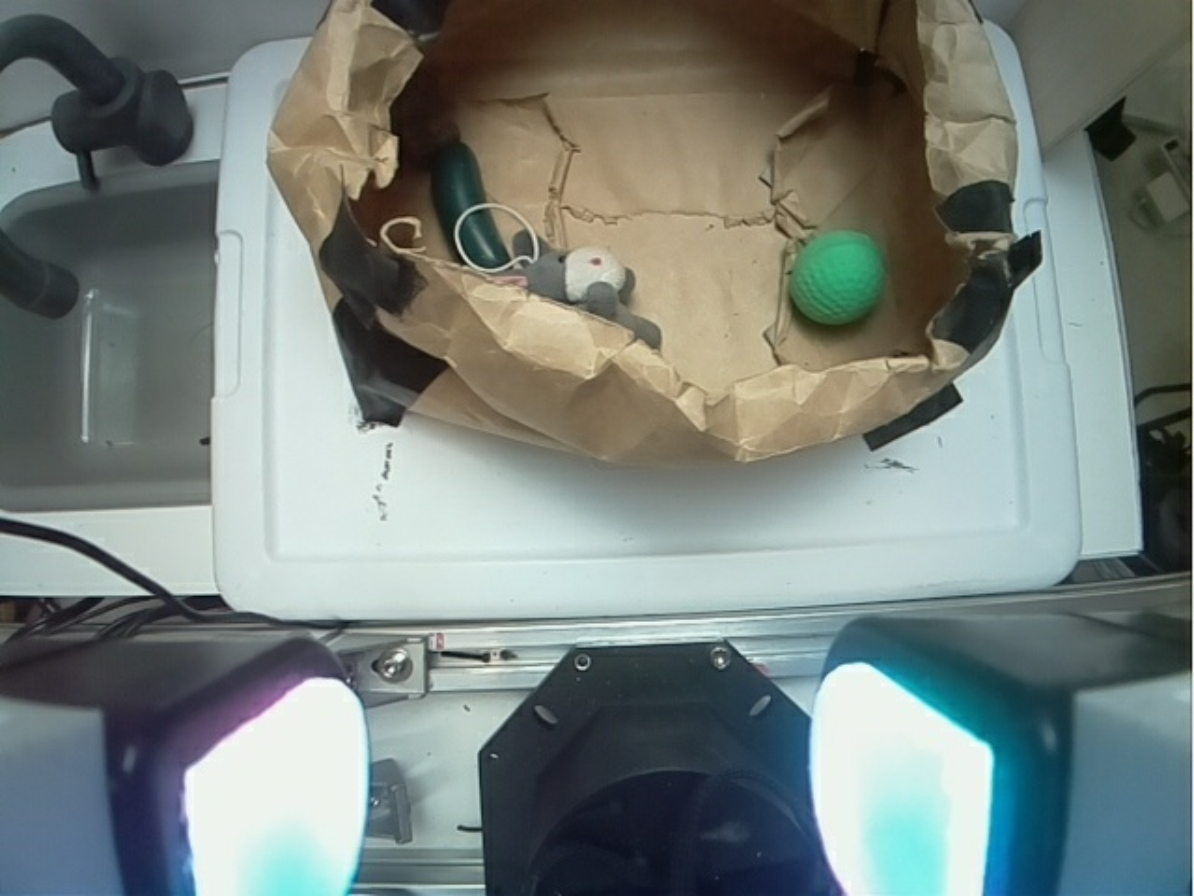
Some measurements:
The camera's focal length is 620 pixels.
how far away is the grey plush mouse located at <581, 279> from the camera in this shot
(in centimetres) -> Somewhere near 25.3cm.
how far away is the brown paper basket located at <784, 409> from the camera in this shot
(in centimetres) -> Somewhere near 19.0cm.
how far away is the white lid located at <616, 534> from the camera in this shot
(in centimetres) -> Somewhere near 29.2cm.
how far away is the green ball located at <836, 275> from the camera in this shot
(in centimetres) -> Somewhere near 27.0cm.
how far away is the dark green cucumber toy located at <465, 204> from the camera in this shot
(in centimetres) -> Somewhere near 27.8cm.
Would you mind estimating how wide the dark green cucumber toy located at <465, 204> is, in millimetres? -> 24mm, roughly.
